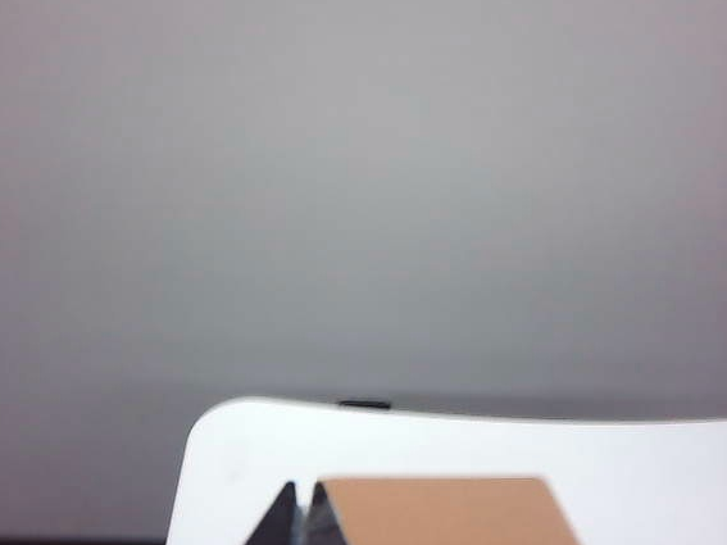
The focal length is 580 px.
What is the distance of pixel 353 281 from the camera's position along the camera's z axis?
847mm

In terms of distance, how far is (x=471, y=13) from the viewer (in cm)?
69.0

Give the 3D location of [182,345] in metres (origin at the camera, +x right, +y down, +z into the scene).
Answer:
(-0.272, 0.110, 0.875)

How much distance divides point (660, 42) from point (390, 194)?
38.0cm

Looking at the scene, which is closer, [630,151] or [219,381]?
[630,151]

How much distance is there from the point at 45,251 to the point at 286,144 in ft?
1.179

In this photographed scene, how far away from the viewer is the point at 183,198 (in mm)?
766

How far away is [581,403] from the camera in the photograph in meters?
0.990

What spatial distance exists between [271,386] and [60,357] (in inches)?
12.35

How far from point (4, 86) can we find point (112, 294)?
0.294 meters

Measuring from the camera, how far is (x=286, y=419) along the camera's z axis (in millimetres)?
494

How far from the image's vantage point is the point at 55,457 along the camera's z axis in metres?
0.960

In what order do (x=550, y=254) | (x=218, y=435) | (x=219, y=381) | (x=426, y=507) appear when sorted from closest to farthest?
(x=426, y=507) → (x=218, y=435) → (x=550, y=254) → (x=219, y=381)

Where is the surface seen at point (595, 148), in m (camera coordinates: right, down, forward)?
(0.309, -0.166, 0.781)

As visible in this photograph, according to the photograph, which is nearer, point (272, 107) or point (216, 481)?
point (216, 481)

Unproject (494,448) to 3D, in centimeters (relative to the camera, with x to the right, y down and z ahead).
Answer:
(10.9, 14.7, 48.8)

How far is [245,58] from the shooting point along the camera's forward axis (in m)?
0.693

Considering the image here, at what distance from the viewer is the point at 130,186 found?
0.753 metres

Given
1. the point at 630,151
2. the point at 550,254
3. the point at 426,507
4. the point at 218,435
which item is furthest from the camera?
the point at 550,254

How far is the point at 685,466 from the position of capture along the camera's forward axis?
1.612ft

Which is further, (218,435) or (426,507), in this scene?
(218,435)

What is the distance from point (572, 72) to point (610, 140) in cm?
11.0

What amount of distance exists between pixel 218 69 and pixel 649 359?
791 mm
